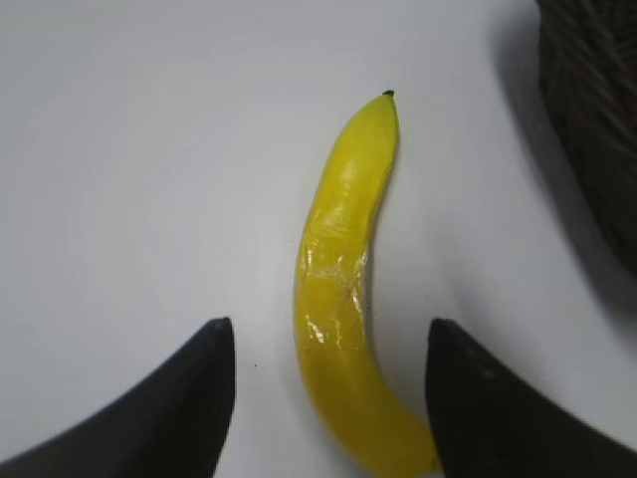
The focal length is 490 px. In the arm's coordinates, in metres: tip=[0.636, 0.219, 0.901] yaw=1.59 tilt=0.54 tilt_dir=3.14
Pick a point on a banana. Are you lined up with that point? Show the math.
Banana: pixel (381, 433)
Spot straight below the gripper: (321, 339)
Error right in the picture: about 0.026 m
Error up in the picture: about -0.040 m
Picture right, in the arm's axes = (cos(yaw), sin(yaw)) = (cos(1.59), sin(1.59)) = (-0.019, 1.000)
Picture up, in the arm's axes = (-sin(yaw), cos(yaw)) = (-1.000, -0.019)
Move = error right * picture right + error up * picture up = 0.026 * (-0.019, 1.000) + (-0.040) * (-1.000, -0.019) = (0.040, 0.027) m
Goal = tip + move = (0.636, 0.219) + (0.040, 0.027) = (0.676, 0.246) m
Length of the move = sqrt(0.040^2 + 0.027^2) = 0.048 m
Lined up (within 0.02 m)? 0.048 >= 0.02, so no
